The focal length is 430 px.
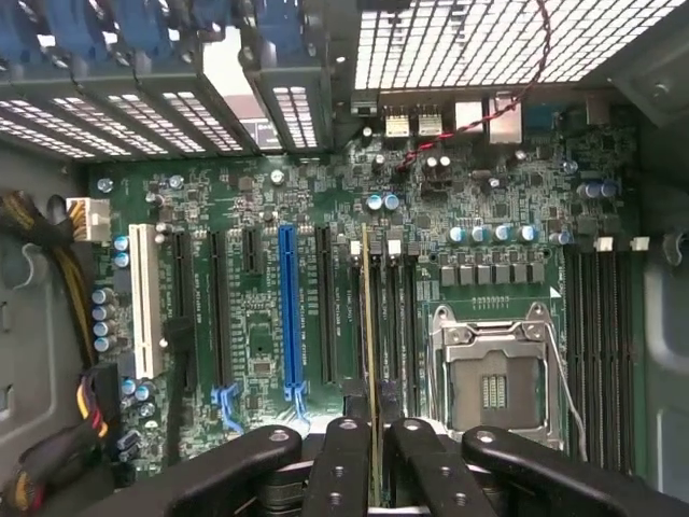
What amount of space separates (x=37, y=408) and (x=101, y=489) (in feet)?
0.173

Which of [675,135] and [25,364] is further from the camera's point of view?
[675,135]

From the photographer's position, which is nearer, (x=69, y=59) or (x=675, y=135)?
(x=69, y=59)

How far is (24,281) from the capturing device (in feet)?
0.657

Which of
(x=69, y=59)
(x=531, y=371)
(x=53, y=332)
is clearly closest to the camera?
(x=69, y=59)

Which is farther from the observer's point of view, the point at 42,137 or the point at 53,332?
the point at 53,332

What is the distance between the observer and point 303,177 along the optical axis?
248 millimetres

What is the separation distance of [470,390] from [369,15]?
0.658 feet

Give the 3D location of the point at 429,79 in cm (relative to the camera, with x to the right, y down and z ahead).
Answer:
(4.1, -8.8, 20.1)

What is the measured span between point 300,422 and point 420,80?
0.195m

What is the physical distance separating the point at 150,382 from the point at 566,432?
248 millimetres

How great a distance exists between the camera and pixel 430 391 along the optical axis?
0.247 meters

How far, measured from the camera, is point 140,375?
0.234 m

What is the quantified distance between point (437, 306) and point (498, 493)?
0.516 ft

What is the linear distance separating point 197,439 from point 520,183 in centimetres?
24.3

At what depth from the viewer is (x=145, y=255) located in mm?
233

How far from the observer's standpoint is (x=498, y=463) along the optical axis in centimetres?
9.2

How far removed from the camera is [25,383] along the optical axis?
20.3 centimetres

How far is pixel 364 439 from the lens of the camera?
0.101 metres

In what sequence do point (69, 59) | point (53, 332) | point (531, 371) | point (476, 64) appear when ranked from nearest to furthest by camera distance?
point (69, 59), point (476, 64), point (53, 332), point (531, 371)

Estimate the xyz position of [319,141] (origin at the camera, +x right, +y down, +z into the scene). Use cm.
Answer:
(-1.3, -6.5, 22.6)

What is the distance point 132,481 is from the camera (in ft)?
0.815

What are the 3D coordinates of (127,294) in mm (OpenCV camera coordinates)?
(-126, 18, 247)
